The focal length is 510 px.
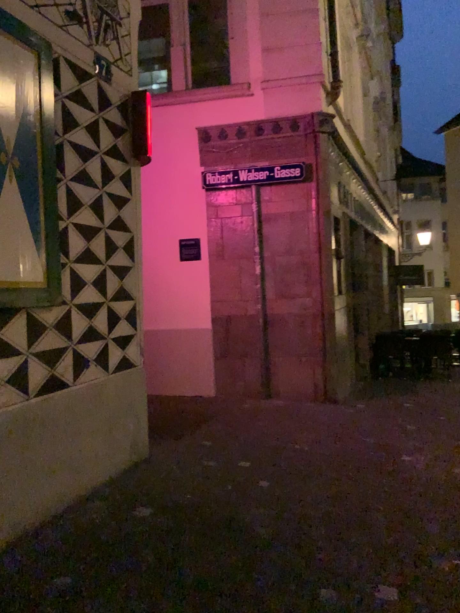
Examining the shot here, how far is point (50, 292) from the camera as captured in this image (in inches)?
121

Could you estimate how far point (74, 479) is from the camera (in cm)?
324

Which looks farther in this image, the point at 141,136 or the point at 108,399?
the point at 141,136

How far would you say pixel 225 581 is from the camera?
2.32m

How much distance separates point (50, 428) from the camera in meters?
3.04

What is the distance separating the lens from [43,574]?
2.42 meters

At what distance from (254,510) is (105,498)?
0.96 metres

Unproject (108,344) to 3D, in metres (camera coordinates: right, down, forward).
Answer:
(-0.88, 0.33, 3.69)

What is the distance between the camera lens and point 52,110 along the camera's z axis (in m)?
3.08

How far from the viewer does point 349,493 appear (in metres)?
3.30

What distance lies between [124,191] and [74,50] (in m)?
1.02

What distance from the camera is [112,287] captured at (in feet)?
12.3

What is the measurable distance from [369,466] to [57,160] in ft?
10.0

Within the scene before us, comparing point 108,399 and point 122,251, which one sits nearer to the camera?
point 108,399

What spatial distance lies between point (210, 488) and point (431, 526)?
1.39 m

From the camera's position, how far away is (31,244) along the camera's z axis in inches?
112

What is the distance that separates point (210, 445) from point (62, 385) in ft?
5.42

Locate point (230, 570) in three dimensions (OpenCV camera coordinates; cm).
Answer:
(0, 128, 241)

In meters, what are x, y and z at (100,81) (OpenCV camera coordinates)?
(-0.91, -1.55, 3.61)

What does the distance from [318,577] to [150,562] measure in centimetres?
81
